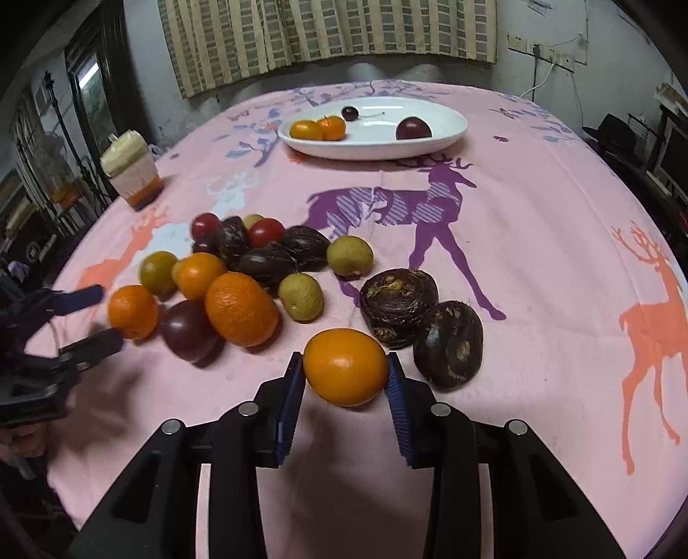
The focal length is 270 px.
**Any idea how far the spot at pixel (267,370) is from the spot at pixel (148,151) in inches? Reply in plain English.**
Straight line: 16 inches.

**Any idea how far the spot at pixel (249,289) is from the spot at pixel (542,234) in inches? Reply in plain English.**
Straight line: 9 inches.

**Any idea how far the spot at pixel (560,303) is from the spot at pixel (274,72) in inches? Reply in plain English.**
Straight line: 51 inches.

**What's the camera depth reading for the spot at pixel (542,234) in inches? Reply in plain English.**
7 inches.

**How far back from the lens is the spot at pixel (148,151) in inches? Reply in plain English.**
11 inches, roughly.

